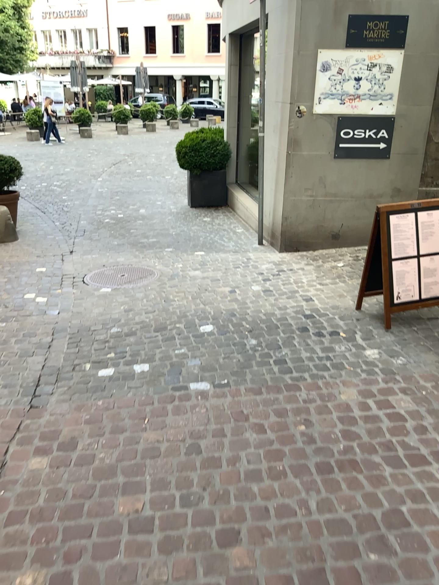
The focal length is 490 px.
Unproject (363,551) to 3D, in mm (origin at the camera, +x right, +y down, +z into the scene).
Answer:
(503, 919, 1693)

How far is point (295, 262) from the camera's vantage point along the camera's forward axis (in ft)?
16.0

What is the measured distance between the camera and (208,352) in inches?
125

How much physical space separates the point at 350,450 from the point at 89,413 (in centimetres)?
131

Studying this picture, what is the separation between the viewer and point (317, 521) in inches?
71.6

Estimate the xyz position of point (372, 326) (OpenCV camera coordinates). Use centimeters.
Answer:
(109, 29, 344)

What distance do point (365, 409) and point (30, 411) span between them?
1.75 meters

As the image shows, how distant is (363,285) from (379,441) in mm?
1590

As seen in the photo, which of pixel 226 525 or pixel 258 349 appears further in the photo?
pixel 258 349

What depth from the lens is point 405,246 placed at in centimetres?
340

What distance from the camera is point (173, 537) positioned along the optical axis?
69.8 inches

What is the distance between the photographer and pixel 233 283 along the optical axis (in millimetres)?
4355

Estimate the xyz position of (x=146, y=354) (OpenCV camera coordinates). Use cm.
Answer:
(-47, 44, 316)

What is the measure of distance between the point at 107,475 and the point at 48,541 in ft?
1.21

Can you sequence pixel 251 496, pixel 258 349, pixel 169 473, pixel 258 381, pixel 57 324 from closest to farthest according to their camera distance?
pixel 251 496 < pixel 169 473 < pixel 258 381 < pixel 258 349 < pixel 57 324

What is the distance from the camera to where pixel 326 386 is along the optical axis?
269 centimetres

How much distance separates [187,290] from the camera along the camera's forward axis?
424 cm

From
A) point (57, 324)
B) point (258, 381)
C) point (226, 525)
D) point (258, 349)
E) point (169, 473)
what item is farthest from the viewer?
point (57, 324)

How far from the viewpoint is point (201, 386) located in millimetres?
2771

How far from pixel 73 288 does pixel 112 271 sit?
50 centimetres

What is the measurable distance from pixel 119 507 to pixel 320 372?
55.5 inches

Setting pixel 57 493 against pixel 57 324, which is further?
pixel 57 324

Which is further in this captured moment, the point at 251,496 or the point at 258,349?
the point at 258,349
